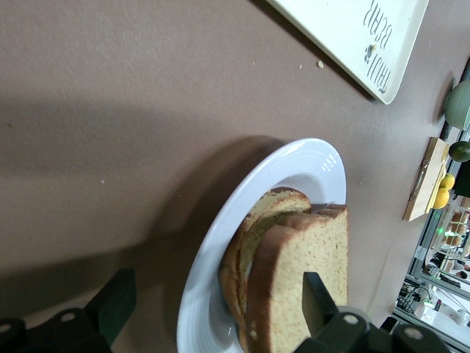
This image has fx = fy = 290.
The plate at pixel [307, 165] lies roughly 0.119 m from the fingertips.
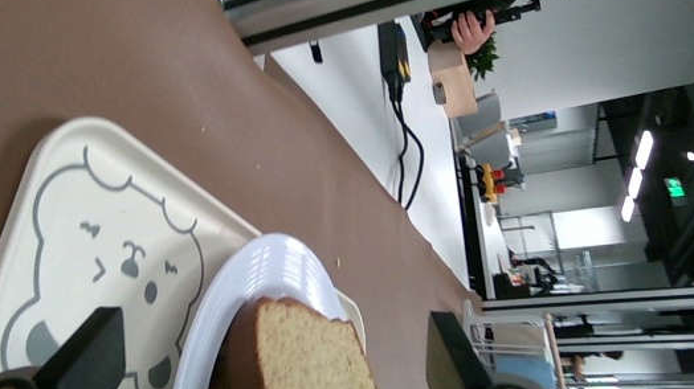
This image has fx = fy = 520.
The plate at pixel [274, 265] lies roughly 0.139 m from the fingertips.
